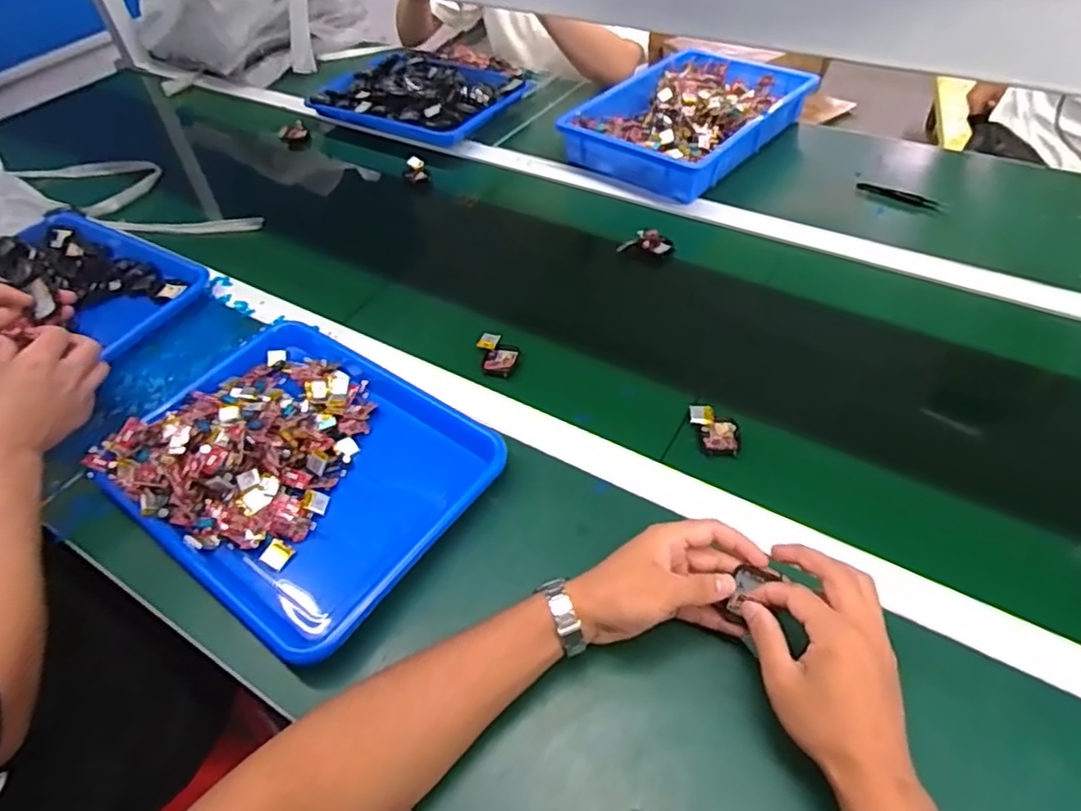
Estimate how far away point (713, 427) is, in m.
0.606
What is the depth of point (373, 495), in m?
0.577
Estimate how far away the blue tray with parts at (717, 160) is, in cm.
97.6
